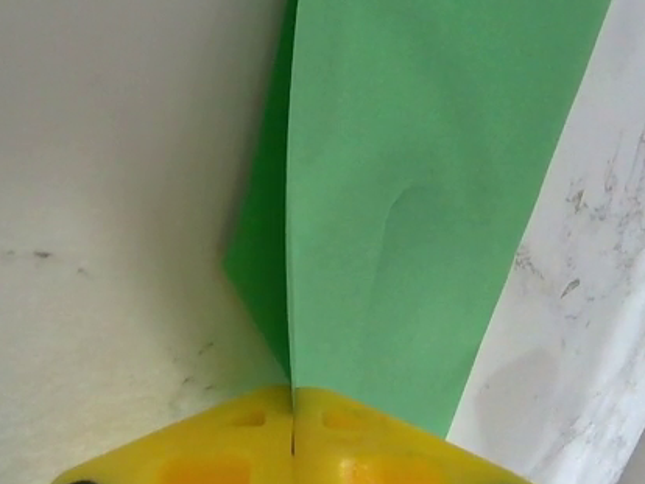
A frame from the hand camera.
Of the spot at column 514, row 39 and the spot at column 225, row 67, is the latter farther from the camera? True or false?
false

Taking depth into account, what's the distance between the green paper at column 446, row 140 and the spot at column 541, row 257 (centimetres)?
That's roughly 8.4 cm.

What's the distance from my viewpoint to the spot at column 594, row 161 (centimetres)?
It's 18.8 cm away.

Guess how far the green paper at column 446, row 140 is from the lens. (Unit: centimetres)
The camera is 11.6 cm from the green paper at column 446, row 140.

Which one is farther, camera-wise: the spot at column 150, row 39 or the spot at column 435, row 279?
The farther one is the spot at column 435, row 279.

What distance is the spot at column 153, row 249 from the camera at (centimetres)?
It's roughly 7.6 cm from the lens.

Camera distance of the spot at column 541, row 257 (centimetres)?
Approximately 18.5 cm.

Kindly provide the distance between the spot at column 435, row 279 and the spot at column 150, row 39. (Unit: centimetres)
Estimated: 8.8 cm.

